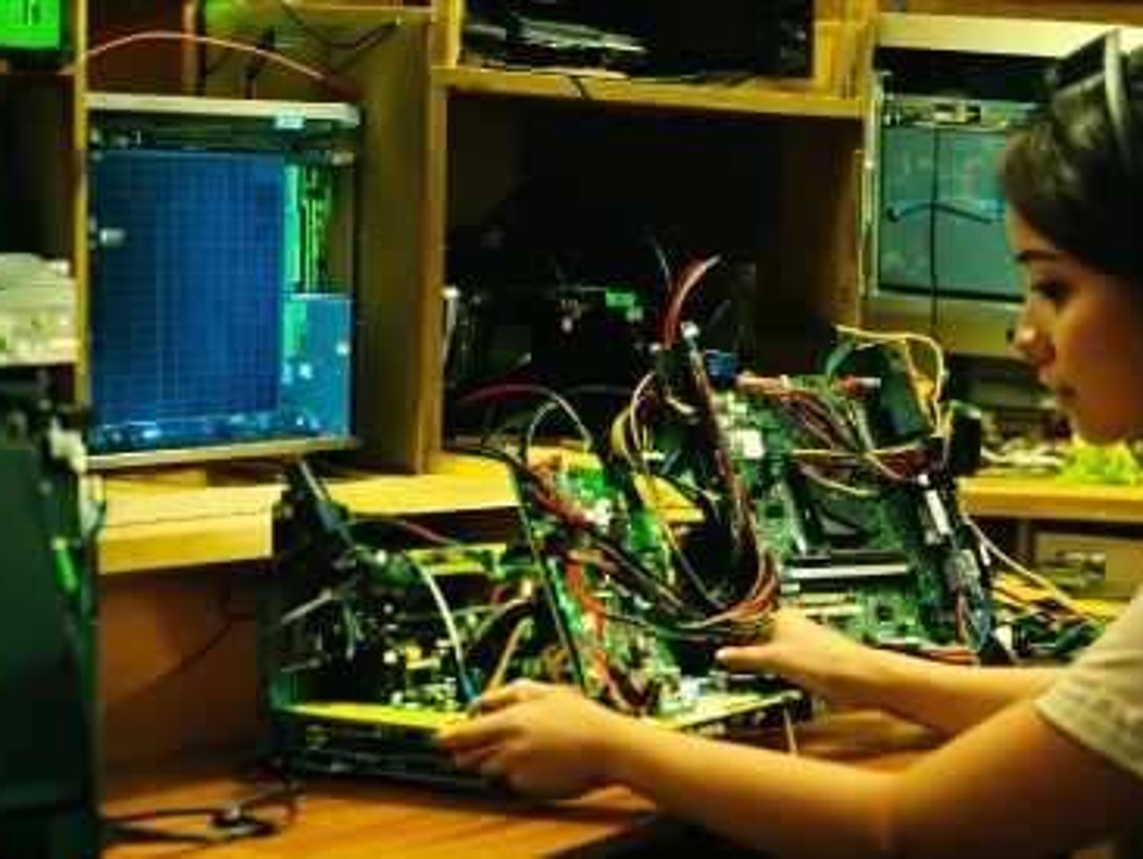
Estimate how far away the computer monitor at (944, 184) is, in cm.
323.6
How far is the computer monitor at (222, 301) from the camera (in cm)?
220.3
